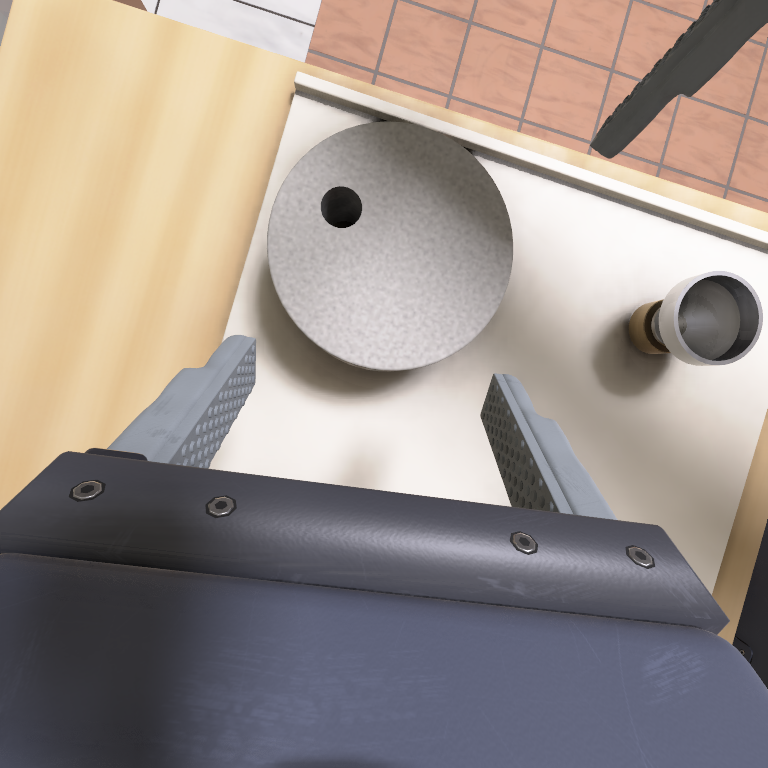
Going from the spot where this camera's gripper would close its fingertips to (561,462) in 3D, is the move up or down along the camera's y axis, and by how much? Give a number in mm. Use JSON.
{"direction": "down", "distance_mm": 24}

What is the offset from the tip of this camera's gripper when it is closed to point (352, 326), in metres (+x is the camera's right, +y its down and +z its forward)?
(-0.012, -0.028, 0.058)

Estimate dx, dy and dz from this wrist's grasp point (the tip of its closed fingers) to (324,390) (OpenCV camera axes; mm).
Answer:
(-36, 7, 119)

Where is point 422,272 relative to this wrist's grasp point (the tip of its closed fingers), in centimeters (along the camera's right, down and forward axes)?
(2.4, -5.6, 5.9)

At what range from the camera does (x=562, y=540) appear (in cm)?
7.4

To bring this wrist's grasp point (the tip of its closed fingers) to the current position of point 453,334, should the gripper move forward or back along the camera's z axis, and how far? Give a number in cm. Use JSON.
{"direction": "forward", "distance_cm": 6.1}

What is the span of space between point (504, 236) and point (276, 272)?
0.121 m

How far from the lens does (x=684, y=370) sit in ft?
0.981

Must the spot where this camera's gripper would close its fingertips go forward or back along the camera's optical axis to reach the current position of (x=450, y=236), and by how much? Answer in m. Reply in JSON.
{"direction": "forward", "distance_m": 0.060}

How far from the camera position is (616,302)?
0.295 meters

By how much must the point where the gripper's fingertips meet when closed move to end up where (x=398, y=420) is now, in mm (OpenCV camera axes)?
(14, 27, 123)

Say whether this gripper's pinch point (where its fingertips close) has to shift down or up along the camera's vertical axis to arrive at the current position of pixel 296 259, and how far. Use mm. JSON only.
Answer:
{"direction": "up", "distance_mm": 62}

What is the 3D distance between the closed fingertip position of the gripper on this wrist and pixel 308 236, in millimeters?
98

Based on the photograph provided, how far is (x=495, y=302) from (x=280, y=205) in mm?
123

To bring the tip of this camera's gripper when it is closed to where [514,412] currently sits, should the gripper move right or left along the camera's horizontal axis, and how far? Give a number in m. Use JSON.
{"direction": "right", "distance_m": 0.046}

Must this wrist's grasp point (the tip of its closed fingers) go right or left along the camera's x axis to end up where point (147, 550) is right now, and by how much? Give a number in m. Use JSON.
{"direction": "left", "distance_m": 0.029}

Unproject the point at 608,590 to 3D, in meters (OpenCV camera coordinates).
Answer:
(0.035, 0.032, 0.066)

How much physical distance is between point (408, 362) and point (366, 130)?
12.2 centimetres

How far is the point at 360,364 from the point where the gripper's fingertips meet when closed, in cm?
6.0

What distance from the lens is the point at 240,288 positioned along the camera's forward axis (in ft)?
0.911
